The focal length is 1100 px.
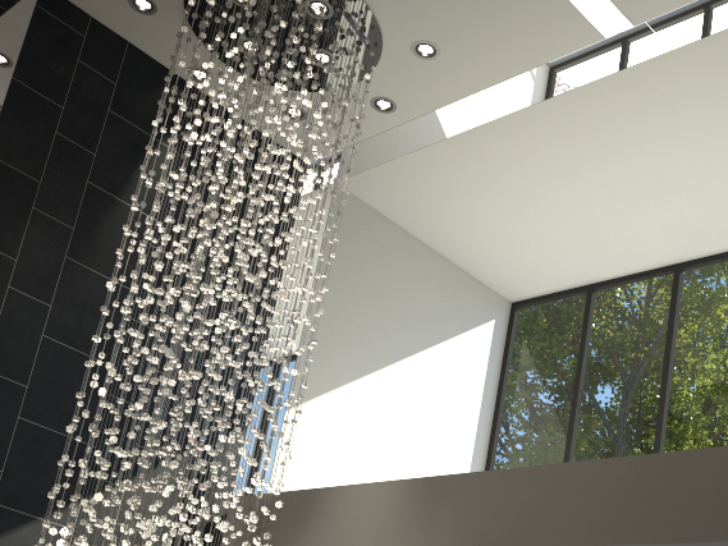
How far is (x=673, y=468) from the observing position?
5.58 metres

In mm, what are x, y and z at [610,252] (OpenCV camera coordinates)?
(2056, -156, 9282)

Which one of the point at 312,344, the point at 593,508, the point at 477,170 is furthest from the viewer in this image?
the point at 477,170

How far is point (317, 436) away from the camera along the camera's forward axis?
333 inches

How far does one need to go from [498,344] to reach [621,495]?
4.50 meters

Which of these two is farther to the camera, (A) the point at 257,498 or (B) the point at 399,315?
(B) the point at 399,315

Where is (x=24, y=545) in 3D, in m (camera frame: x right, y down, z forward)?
(-2.08, 1.66, 6.64)

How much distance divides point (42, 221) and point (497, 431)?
4501 millimetres

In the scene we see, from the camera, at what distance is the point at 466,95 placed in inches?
308

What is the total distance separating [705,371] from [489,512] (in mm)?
2989

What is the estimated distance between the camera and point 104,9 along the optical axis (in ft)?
25.6

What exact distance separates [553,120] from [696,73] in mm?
1070

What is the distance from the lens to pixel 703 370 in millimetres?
8565

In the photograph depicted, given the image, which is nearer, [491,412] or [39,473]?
[39,473]

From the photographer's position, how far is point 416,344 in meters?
9.44

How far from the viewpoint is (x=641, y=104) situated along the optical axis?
24.7 ft

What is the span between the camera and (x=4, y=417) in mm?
6758

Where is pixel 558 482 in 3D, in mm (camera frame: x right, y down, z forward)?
(1096, 1174, 6080)

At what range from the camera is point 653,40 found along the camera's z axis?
6.97 m

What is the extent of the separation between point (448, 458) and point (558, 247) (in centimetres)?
201

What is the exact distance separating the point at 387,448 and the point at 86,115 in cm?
341

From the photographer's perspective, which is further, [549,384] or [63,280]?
[549,384]

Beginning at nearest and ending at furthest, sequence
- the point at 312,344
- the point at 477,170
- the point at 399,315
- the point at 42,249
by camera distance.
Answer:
1. the point at 312,344
2. the point at 42,249
3. the point at 477,170
4. the point at 399,315
